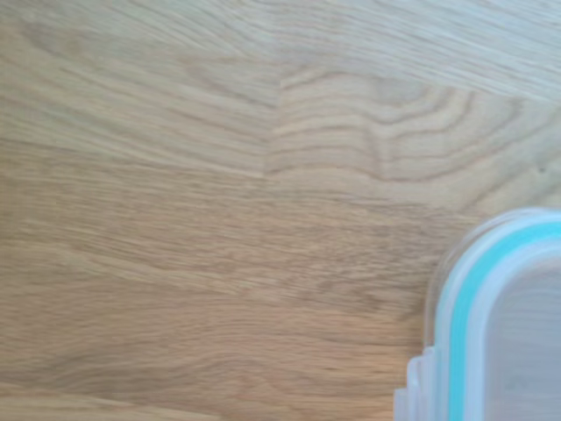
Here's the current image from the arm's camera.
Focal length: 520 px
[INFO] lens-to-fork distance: Not visible.
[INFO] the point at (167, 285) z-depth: 8.7 inches.
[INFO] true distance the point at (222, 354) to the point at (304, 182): 3.2 inches.
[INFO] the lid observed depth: 8.7 inches.
